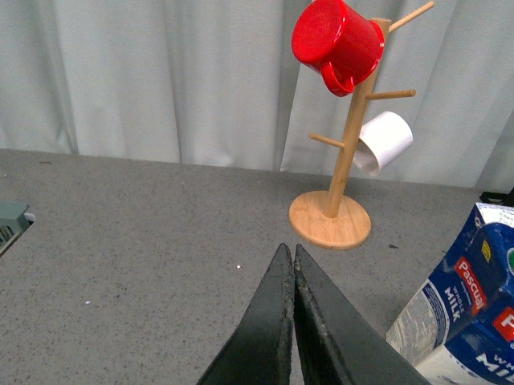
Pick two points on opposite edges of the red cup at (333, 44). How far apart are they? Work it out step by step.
Actual size ≈ 6.6 cm
Endpoints: (311, 68), (361, 17)
Size in the image = √((361 − 311)² + (68 − 17)²) = 71 px
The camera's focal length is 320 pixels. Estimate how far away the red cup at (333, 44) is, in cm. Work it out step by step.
Distance = focal length × actual size / size in the image = 320 × 6.6 / 71 = 29.7 cm
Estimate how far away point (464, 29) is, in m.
0.468
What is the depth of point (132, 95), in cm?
54.5
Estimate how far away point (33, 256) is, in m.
0.417
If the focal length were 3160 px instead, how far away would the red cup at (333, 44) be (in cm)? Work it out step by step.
Distance = focal length × actual size / size in the image = 3160 × 6.6 / 71 = 293.7 cm
